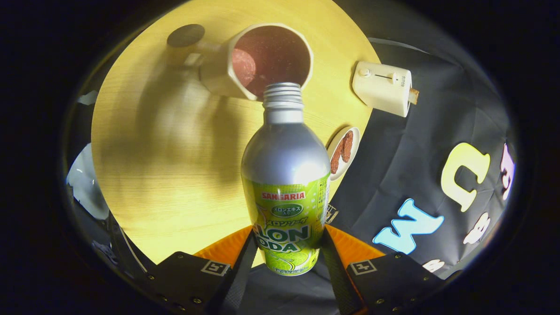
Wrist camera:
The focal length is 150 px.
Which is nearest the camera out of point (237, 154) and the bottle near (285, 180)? When point (237, 154) and the bottle near (285, 180) are compared by distance to the camera, the closer is the bottle near (285, 180).
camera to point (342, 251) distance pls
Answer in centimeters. Relative to the camera, point (342, 251) sits at a depth of 8.4 cm.
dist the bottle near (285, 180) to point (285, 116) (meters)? The distance from the bottle near (285, 180) to point (285, 116) is 0.045 m.
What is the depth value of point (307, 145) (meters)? Looking through the camera, point (307, 145) is about 0.091 m away.
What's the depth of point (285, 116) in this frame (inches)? Point (285, 116) has a depth from the camera of 3.7 in.
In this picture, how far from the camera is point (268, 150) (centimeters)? Looking through the camera, point (268, 150) is about 8.9 cm away.
